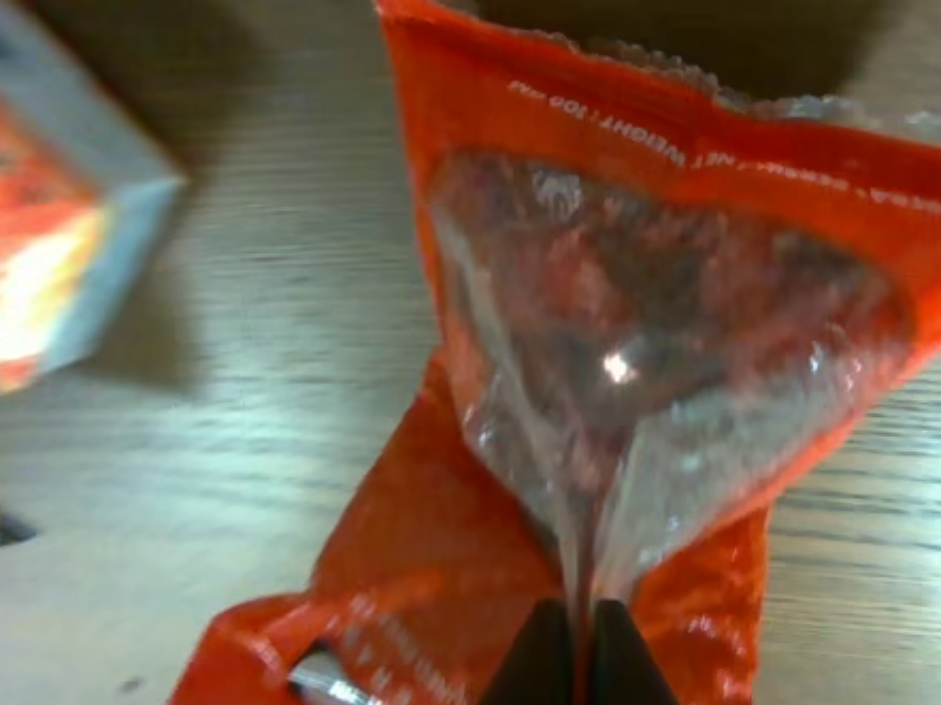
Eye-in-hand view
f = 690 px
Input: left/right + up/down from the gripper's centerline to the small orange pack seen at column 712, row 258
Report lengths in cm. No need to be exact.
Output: 2cm to the right, 4cm up
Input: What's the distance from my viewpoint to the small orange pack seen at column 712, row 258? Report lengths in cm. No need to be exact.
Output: 12cm
